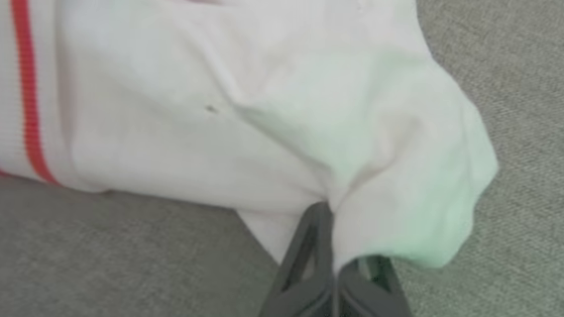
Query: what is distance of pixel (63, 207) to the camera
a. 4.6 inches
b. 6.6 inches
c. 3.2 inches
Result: a
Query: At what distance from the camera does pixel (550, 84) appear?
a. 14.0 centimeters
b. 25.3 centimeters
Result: a
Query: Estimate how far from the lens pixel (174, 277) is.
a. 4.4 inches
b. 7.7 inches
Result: a
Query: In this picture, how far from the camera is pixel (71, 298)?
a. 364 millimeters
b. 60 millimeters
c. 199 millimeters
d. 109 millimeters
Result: d
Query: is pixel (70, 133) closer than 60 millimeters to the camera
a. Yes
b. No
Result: b
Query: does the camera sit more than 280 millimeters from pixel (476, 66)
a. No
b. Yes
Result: a
